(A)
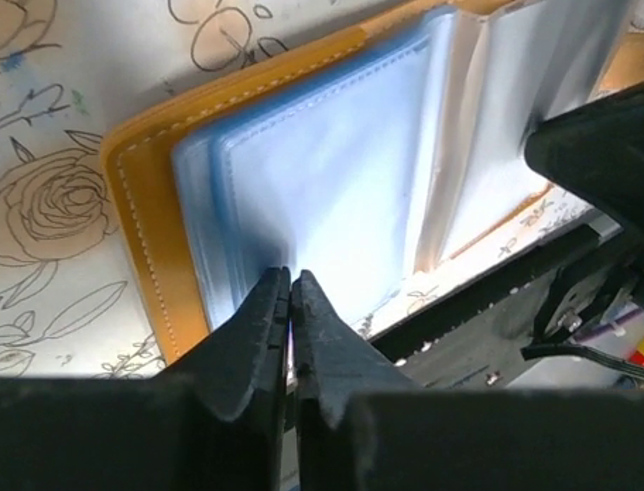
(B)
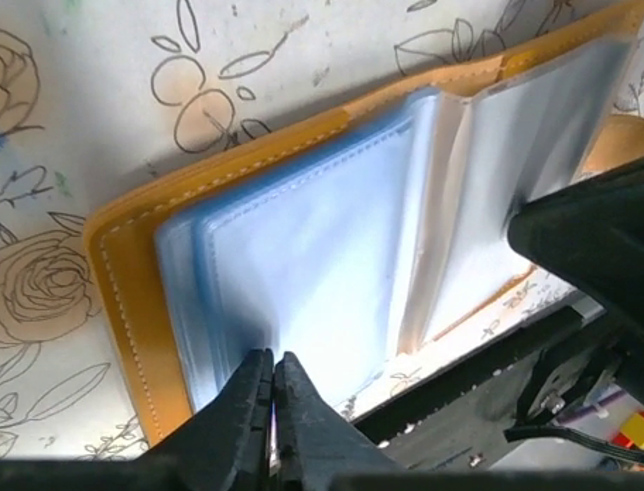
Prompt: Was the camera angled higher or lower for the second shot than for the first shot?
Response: Higher

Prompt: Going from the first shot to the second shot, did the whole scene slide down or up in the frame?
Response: Down

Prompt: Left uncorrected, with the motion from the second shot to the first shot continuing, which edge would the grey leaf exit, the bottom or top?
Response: Top

